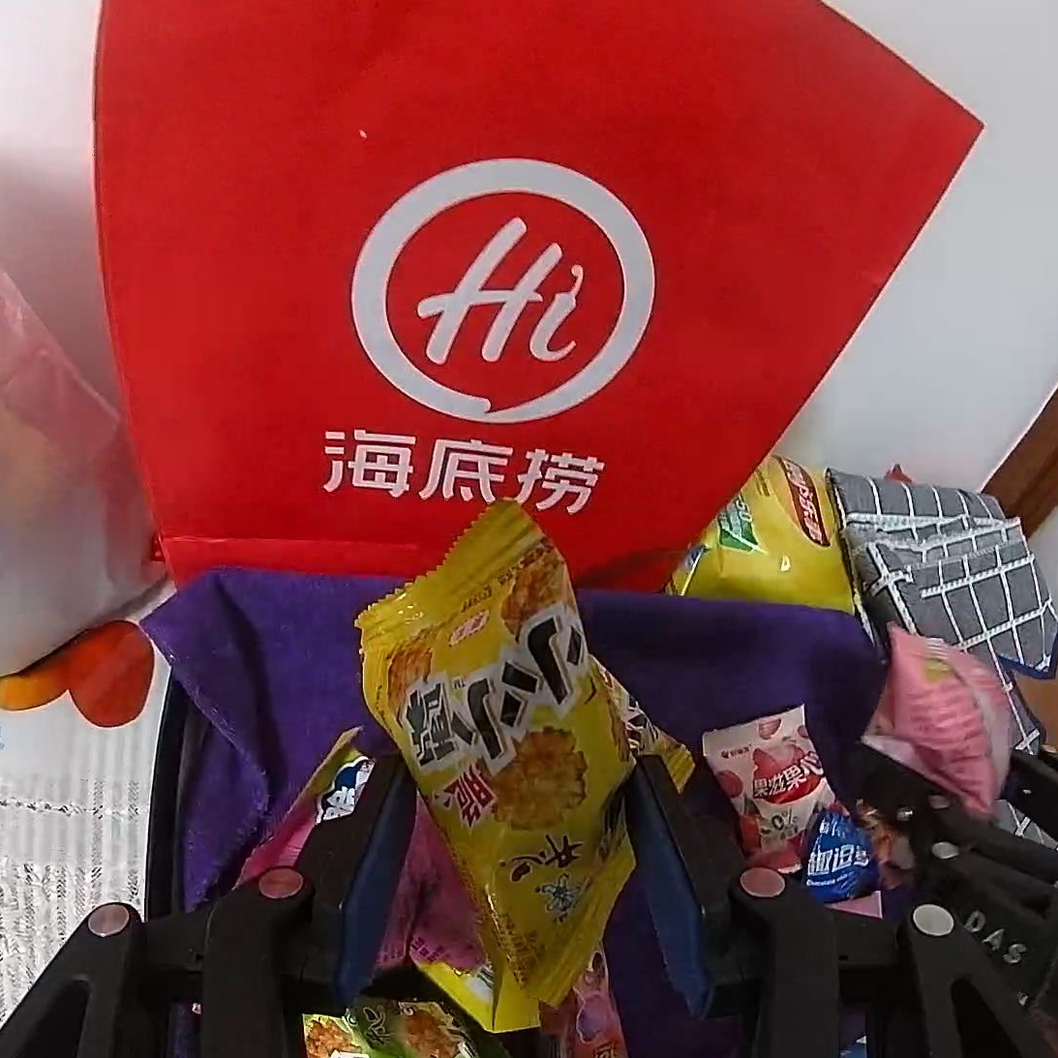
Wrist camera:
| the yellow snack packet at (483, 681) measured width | 0.040m. |
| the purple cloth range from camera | 0.223m. |
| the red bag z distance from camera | 0.126m. |
